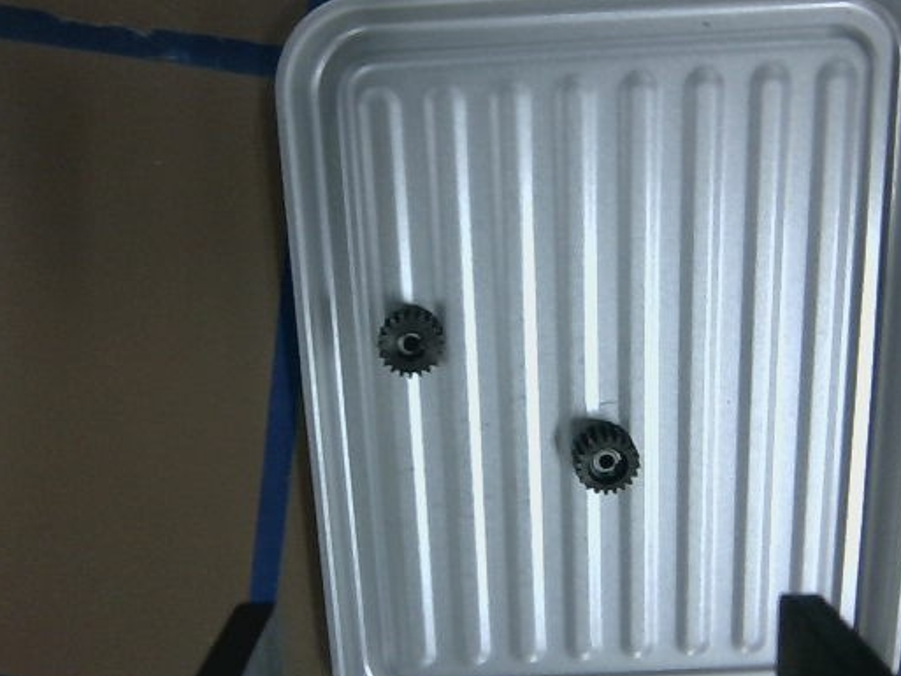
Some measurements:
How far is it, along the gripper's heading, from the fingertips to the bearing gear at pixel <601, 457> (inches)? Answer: 4.5
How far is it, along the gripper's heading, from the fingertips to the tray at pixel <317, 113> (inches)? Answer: 4.2
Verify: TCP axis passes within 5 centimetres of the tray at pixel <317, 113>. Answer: no
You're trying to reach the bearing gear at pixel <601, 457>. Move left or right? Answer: right
